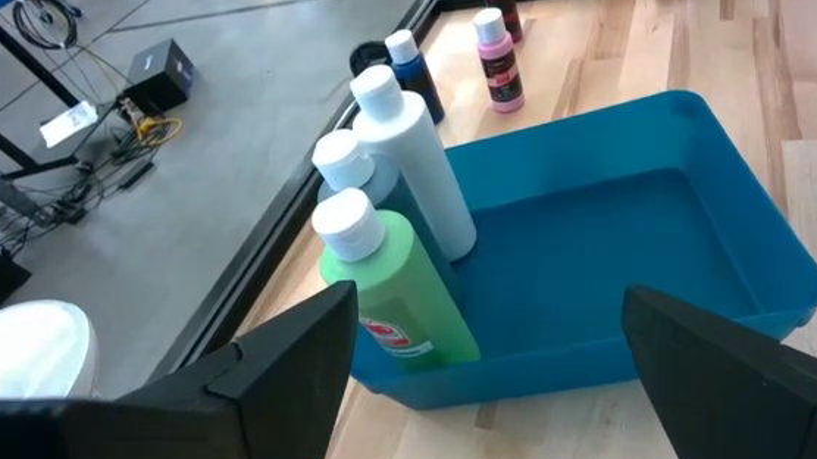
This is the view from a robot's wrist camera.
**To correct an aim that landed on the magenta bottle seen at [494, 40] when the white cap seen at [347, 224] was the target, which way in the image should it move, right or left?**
left

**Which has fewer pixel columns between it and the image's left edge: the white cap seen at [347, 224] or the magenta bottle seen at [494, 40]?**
the white cap

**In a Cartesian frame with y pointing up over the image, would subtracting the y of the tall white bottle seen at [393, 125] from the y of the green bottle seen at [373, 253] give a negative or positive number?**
negative

